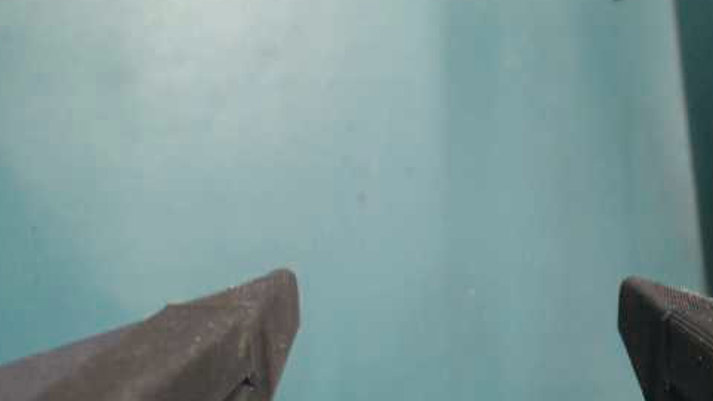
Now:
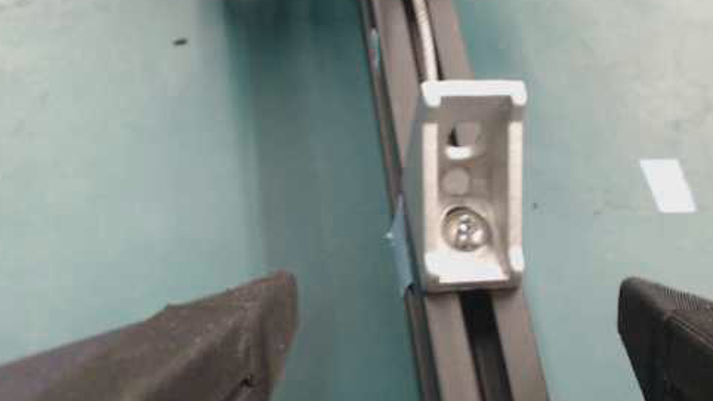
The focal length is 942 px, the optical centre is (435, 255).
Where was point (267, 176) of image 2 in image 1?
[691, 113]
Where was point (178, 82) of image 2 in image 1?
[619, 32]
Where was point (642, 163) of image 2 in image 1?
out of view
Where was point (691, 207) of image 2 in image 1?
out of view
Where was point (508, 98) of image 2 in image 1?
out of view
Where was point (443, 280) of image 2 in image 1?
out of view
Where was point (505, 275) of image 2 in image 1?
out of view
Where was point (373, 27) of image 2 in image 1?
out of view
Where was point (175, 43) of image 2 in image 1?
out of view
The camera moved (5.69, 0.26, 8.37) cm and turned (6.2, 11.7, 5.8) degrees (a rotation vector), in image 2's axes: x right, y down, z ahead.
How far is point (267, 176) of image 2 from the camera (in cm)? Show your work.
In image 1: (691, 113)
Lens distortion: small
Corrected for the turn = (691, 113) rotated by (-6.2, -11.7, -5.8) degrees = (481, 205)
Shift in x = 481 - 267 = 214 px
Pixels from centre = 481 - 435 = 46 px
Depth = (focal length * move right - pixels from centre * move ahead) / shift = (942 * 5.69 - 46 * 8.37) / 214 = (5359.98 - 385.02) / 214 = 4974.96 / 214 = 23.2 cm
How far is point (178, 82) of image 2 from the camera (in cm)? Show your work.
In image 1: (619, 32)
Lens distortion: small
Corrected for the turn = (619, 32) rotated by (-6.2, -11.7, -5.8) degrees = (405, 133)
Shift in x = 405 - 178 = 227 px
Pixels from centre = 405 - 435 = -30 px
Depth = (focal length * move right - pixels from centre * move ahead) / shift = (942 * 5.69 - (-30) * 8.37) / 227 = (5359.98 - (-251.1)) / 227 = 5611.08 / 227 = 24.7 cm
